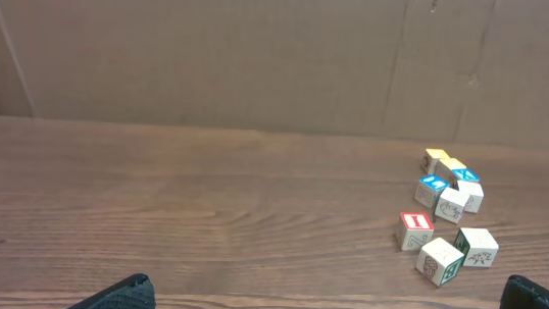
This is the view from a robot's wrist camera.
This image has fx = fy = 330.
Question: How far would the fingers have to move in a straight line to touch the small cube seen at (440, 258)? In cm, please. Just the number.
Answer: 25.0

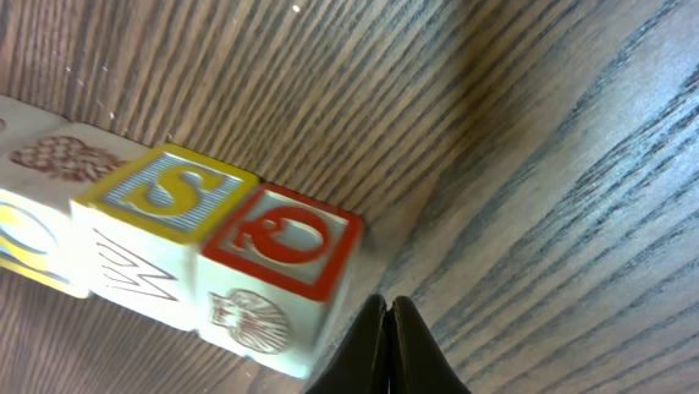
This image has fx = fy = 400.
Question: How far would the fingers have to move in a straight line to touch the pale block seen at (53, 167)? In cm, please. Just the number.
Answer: 9.0

